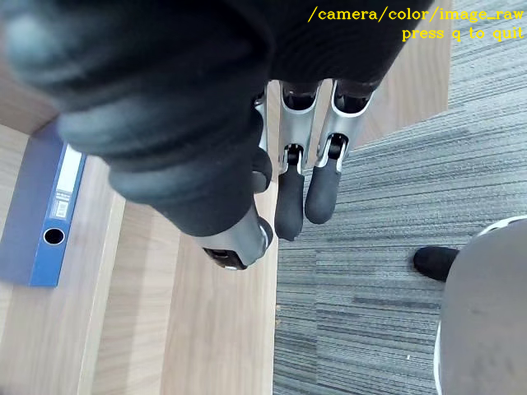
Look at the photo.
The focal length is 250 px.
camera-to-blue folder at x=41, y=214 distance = 14.8 inches
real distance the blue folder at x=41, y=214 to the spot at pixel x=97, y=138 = 17.4 inches
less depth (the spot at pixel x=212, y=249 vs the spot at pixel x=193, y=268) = The spot at pixel x=212, y=249
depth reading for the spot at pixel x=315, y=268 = 25.1 inches
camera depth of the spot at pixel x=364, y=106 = 4.4 inches
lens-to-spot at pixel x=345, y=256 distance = 23.7 inches
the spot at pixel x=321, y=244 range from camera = 25.3 inches
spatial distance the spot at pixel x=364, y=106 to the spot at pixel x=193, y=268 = 27.9 inches
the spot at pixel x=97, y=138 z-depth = 1.8 inches
